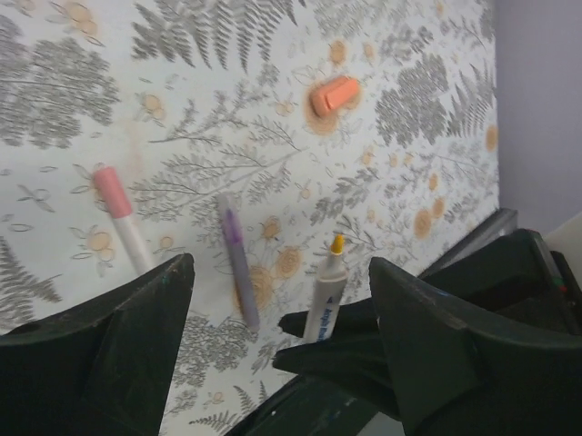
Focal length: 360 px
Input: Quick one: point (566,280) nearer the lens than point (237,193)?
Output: yes
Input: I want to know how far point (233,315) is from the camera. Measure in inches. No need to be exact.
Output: approximately 12 inches
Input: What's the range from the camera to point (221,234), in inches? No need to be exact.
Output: approximately 11 inches
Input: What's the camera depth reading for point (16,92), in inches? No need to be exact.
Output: approximately 7 inches
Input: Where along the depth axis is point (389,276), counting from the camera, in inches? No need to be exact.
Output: approximately 5 inches
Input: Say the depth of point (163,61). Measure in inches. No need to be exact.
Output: approximately 9 inches
